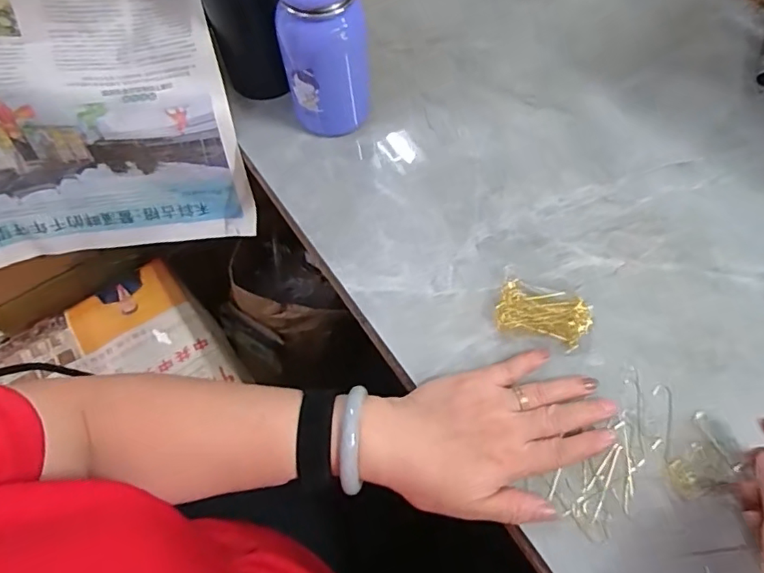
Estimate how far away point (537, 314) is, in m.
0.40
